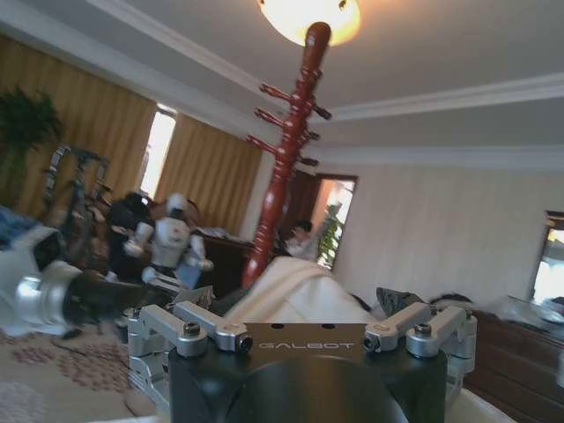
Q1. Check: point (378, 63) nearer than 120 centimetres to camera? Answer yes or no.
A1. No.

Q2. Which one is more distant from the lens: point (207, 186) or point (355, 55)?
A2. Point (207, 186).

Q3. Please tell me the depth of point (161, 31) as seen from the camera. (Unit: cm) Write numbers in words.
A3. Three hundred thirty-two centimetres.

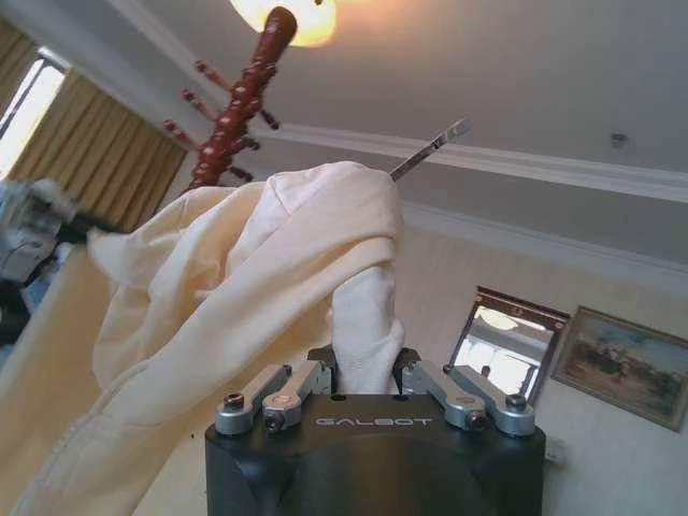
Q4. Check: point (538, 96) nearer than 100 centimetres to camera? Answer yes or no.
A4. No.

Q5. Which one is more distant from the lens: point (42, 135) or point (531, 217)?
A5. Point (42, 135).

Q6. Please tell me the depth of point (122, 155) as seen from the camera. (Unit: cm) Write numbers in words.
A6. Four hundred ninety-five centimetres.

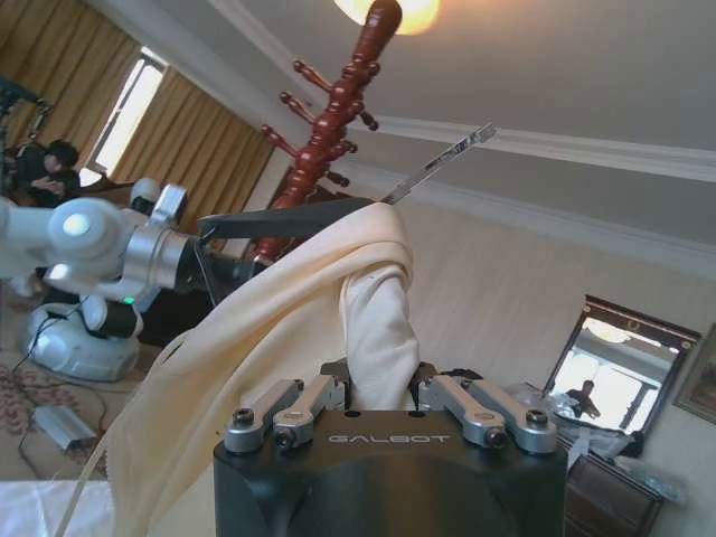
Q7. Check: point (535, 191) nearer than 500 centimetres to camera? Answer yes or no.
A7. Yes.

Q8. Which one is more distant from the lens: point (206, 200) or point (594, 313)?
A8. Point (206, 200).

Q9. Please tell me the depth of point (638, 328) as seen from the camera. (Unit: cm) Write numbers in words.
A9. Three hundred twelve centimetres.

